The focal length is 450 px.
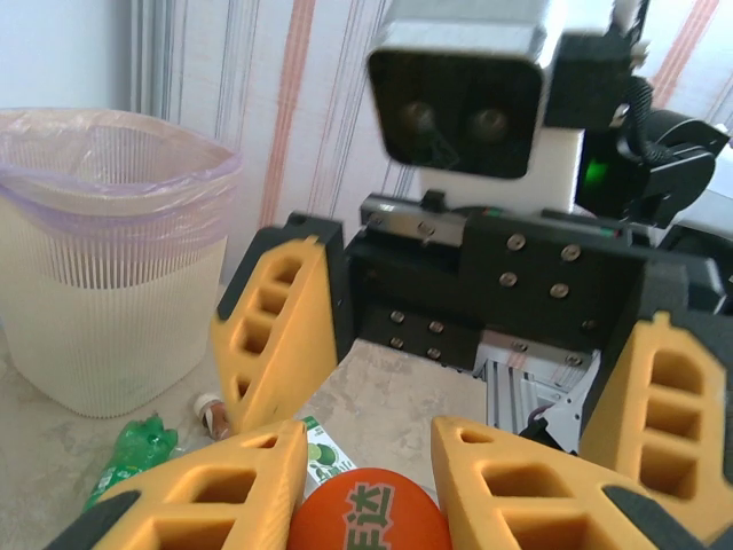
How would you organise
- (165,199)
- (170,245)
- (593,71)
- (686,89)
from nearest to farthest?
(593,71), (165,199), (170,245), (686,89)

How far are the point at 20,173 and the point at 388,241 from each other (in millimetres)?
360

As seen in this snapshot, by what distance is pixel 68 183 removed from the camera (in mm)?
370

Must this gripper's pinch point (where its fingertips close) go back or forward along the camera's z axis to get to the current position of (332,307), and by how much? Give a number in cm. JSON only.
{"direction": "forward", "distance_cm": 6.6}

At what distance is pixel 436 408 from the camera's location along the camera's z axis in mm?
698

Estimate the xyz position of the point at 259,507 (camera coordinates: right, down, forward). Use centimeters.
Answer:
(-1.4, 3.2, 6.0)

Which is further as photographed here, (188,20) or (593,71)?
(188,20)

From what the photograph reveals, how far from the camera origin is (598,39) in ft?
0.313

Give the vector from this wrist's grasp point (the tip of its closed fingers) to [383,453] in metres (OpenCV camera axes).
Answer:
(0.028, 0.208, 0.503)

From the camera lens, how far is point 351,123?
72.8 cm

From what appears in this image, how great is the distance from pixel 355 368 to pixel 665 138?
0.585m

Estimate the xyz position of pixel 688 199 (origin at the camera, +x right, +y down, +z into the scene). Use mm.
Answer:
(169, -37, 228)

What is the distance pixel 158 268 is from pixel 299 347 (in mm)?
375

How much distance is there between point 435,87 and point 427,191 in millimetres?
54

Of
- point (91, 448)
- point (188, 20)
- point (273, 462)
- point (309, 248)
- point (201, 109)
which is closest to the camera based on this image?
point (273, 462)

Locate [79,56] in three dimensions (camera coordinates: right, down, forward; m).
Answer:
(-0.447, -0.341, 0.699)

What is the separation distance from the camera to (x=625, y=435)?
97 millimetres

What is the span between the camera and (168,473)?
6.9 cm

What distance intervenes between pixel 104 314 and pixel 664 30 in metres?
0.765

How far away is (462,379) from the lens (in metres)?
0.773

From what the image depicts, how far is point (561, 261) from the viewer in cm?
13.6

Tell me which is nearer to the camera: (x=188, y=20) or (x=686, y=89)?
(x=686, y=89)

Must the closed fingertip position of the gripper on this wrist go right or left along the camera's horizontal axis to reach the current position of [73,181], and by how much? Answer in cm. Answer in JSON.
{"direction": "left", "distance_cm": 24.2}

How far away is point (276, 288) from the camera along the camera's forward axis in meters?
0.136

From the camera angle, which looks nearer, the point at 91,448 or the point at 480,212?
the point at 480,212

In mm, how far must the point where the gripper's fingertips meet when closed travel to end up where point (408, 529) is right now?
24

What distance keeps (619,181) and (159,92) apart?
0.789 metres
